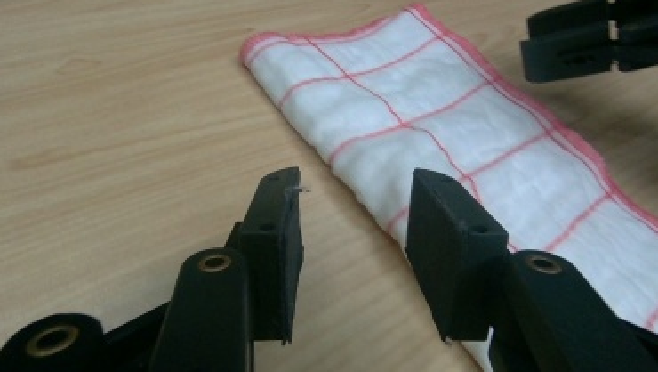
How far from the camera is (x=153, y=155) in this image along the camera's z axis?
0.568 feet

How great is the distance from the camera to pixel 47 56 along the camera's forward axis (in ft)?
0.656

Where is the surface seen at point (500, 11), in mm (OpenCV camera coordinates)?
(144, -147, 328)

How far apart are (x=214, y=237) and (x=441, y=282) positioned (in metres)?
0.100

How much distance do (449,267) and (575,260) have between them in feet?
0.380

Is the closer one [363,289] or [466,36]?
[363,289]

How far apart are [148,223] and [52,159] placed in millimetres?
55

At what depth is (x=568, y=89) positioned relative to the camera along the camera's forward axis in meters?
0.270

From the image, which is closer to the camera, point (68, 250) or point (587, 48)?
point (68, 250)

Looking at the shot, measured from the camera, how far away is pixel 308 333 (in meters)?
0.139

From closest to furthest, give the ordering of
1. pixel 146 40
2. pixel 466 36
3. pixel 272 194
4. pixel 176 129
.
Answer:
pixel 272 194, pixel 176 129, pixel 146 40, pixel 466 36

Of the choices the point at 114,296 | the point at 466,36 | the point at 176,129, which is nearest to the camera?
the point at 114,296

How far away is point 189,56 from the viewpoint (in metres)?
0.220

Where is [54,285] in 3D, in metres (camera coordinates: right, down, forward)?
(-0.097, 0.035, 0.132)

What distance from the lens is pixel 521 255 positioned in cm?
7.3

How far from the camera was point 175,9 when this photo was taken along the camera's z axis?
24.6 centimetres

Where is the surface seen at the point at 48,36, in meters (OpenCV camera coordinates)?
(-0.155, -0.083, 0.209)

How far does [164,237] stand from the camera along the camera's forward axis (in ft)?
0.494

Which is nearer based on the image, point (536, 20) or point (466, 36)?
point (536, 20)

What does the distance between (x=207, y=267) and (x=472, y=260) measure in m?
0.050

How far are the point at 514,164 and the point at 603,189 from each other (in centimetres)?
5.7

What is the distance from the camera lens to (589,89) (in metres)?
0.275

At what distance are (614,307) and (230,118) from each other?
0.190 metres
